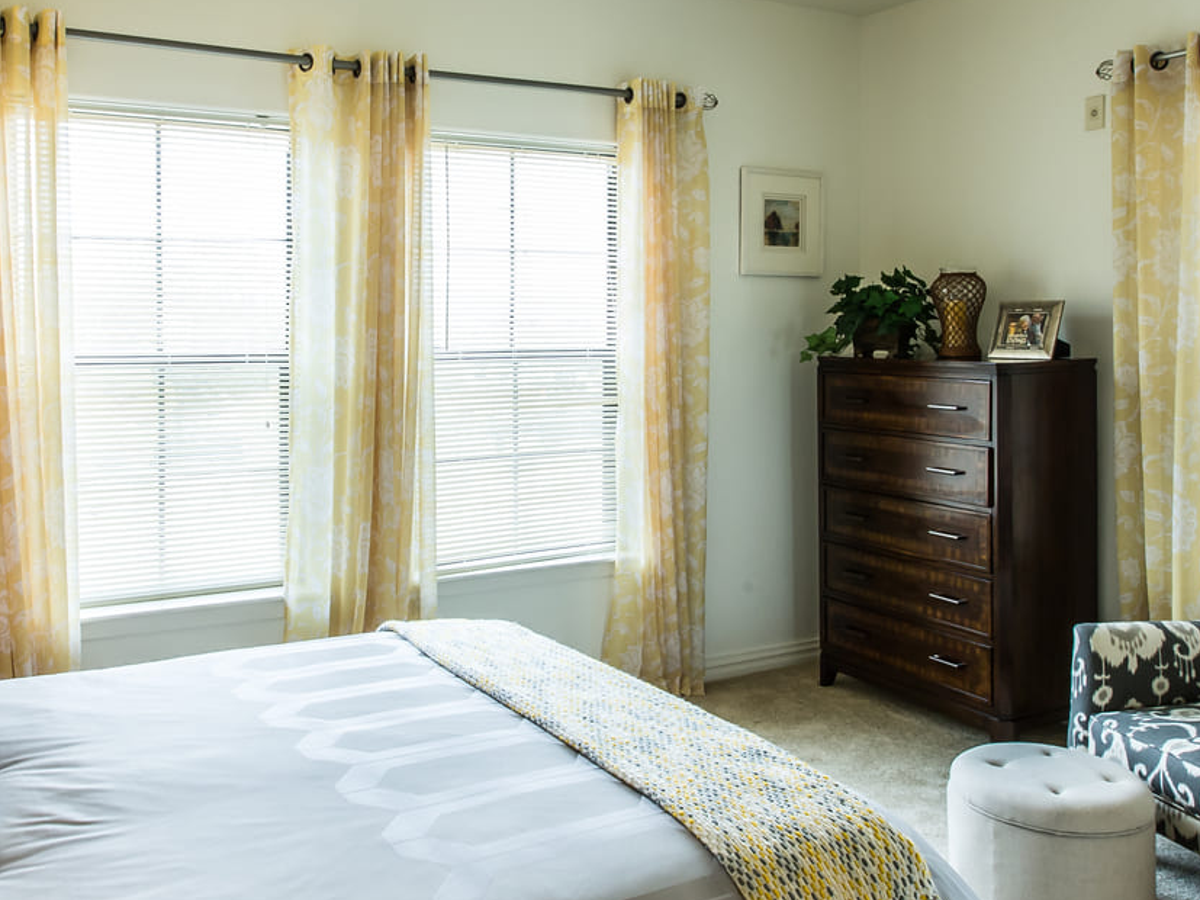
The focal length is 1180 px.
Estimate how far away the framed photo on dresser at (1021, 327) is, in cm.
412.1
